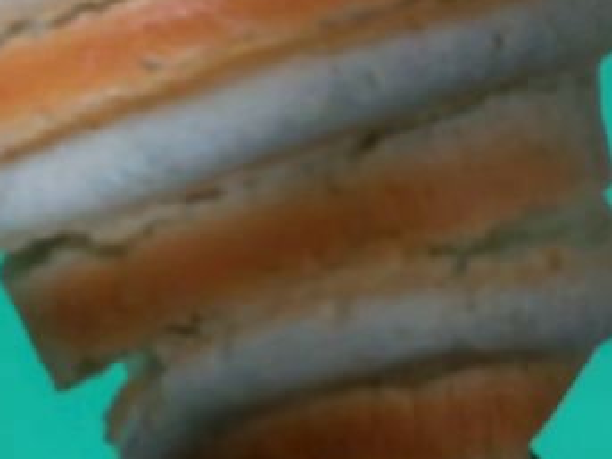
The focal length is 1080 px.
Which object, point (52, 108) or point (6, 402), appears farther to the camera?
point (6, 402)

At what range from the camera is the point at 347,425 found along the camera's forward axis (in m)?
0.082

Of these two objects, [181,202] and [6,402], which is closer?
[181,202]

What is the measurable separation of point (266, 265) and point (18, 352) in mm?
267

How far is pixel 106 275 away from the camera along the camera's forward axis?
0.273 ft

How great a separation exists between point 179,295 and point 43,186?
0.013 meters

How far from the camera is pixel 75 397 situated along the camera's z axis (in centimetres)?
33.5

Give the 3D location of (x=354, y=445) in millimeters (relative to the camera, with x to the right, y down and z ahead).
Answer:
(4, 16, 83)

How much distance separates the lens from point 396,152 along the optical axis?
8.1 cm

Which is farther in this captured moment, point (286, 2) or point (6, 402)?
point (6, 402)

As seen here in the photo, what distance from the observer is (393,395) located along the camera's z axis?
0.082 metres

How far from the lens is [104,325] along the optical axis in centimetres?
8.5

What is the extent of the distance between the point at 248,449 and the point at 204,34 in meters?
0.032

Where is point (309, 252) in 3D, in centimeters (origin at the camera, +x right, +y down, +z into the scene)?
(0.0, 0.2, 8.1)

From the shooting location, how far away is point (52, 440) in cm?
33.7

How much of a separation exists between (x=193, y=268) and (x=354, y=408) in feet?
0.053

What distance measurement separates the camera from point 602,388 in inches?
13.19

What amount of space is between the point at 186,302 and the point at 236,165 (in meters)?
0.011

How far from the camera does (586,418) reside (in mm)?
337

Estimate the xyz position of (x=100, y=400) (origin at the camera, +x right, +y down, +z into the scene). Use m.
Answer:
(-0.063, 0.053, 0.335)
